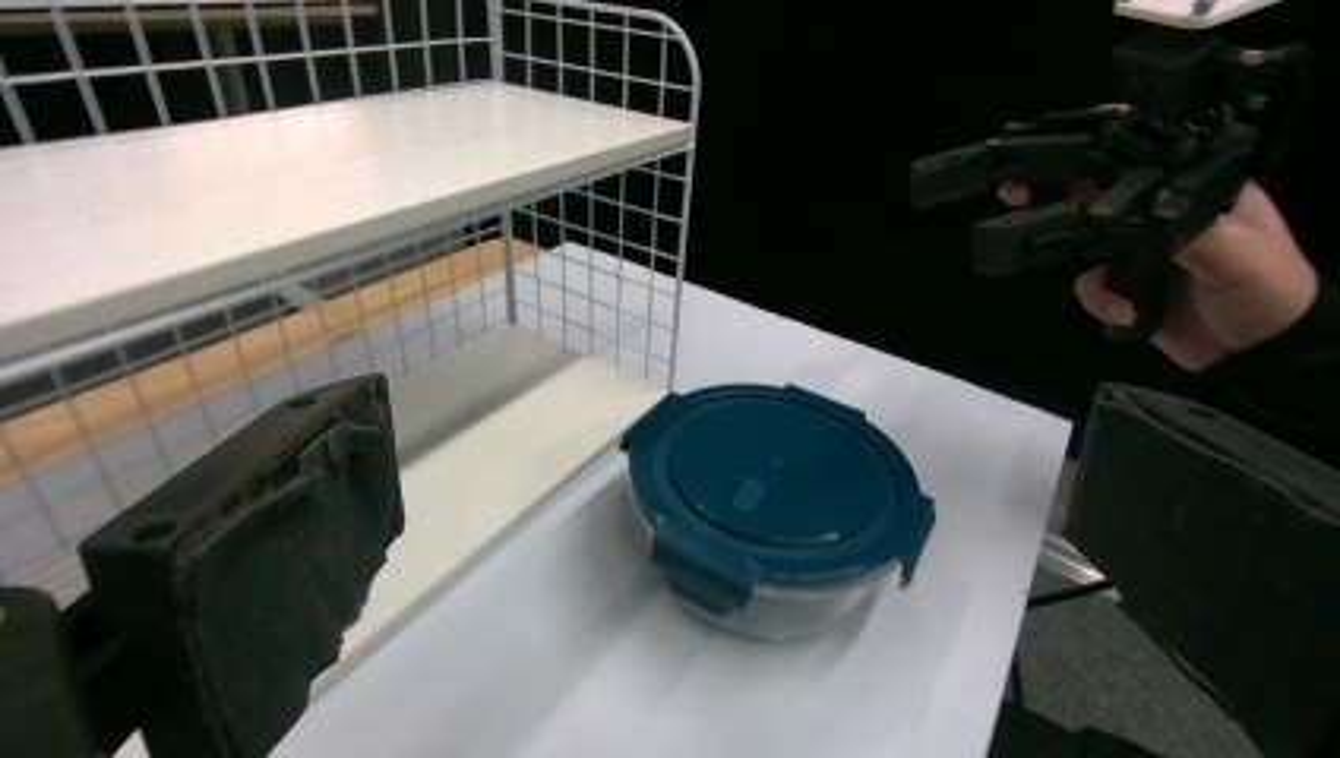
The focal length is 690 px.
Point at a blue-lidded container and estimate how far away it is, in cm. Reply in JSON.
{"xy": [785, 506], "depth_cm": 32.3}
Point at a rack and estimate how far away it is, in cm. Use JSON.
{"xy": [342, 187], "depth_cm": 26.1}
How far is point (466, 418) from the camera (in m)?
0.445
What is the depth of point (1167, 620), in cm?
7.6
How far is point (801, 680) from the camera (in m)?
0.324
